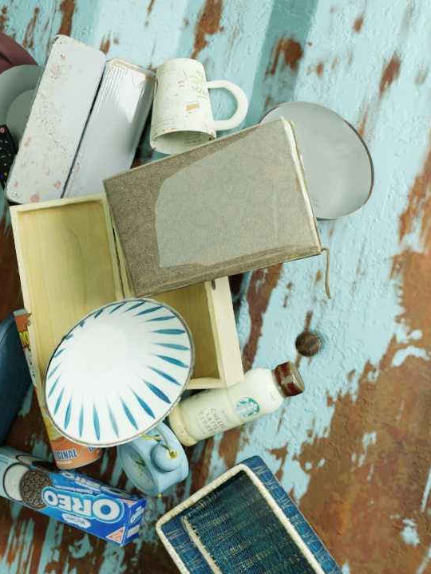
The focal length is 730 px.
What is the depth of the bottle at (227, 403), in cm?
87.2
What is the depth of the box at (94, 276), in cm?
87.8
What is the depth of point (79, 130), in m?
0.915
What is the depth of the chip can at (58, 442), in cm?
94.9
